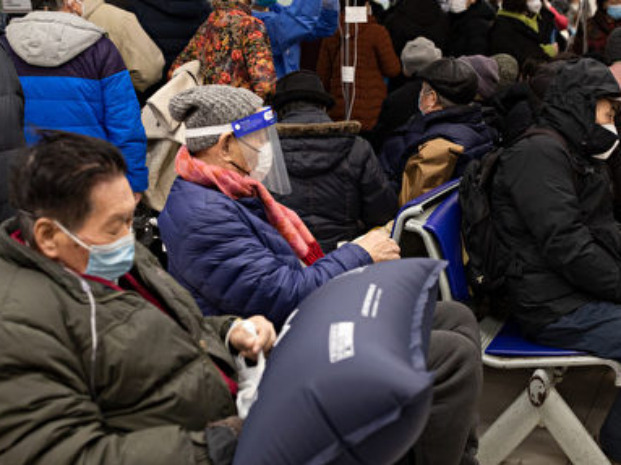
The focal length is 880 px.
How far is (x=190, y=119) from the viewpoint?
2384 mm

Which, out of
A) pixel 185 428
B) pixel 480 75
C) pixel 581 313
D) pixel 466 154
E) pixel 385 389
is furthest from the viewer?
pixel 480 75

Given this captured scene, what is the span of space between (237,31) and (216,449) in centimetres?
252

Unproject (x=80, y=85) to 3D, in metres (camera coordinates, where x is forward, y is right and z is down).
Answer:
(3.12, -0.80, -0.52)

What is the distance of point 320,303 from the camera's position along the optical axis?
177 centimetres

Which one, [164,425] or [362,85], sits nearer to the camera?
[164,425]

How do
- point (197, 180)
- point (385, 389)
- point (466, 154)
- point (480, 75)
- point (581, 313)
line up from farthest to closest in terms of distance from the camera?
1. point (480, 75)
2. point (466, 154)
3. point (581, 313)
4. point (197, 180)
5. point (385, 389)

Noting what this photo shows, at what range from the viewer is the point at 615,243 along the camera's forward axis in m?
2.91

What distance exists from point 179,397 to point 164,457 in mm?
157

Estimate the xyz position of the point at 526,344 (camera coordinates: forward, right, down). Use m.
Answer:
(2.90, 0.71, 0.37)

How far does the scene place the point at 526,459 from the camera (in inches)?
119

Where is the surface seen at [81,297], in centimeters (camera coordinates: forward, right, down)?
(160, -40, 11)

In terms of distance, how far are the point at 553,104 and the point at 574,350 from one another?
825mm

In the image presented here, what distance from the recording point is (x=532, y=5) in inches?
242

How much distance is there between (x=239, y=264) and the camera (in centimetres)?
228

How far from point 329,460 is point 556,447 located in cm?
189

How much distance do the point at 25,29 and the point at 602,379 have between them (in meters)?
2.64

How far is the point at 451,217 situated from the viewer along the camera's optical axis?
9.92ft

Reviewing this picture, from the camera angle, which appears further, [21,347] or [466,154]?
[466,154]

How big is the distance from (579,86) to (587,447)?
3.92 feet

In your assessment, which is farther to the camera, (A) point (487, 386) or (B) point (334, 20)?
(B) point (334, 20)

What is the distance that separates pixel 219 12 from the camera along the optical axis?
3832mm

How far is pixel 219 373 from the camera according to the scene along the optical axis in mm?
1791
